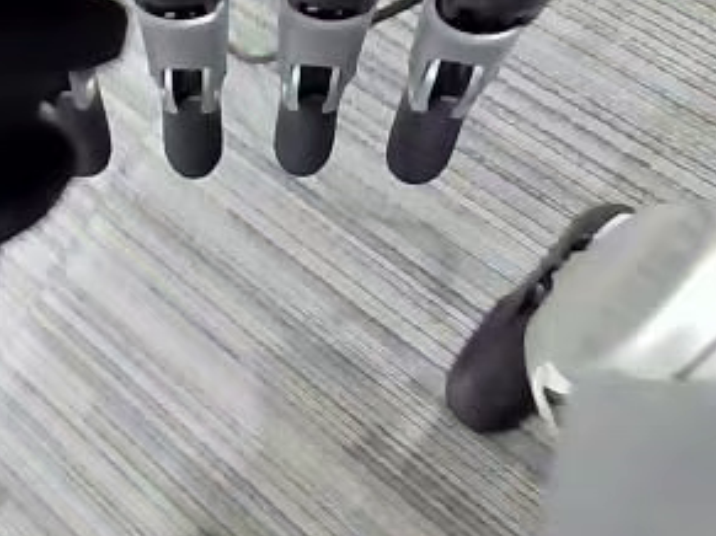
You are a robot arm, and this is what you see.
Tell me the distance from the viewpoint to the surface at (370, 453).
61.3 cm
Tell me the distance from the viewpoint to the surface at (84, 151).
17.4 cm
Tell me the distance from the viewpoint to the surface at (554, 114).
63.8 cm
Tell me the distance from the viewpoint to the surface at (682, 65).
63.4 cm
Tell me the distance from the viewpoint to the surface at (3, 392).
66.6 cm
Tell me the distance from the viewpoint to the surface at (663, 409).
21.2 cm
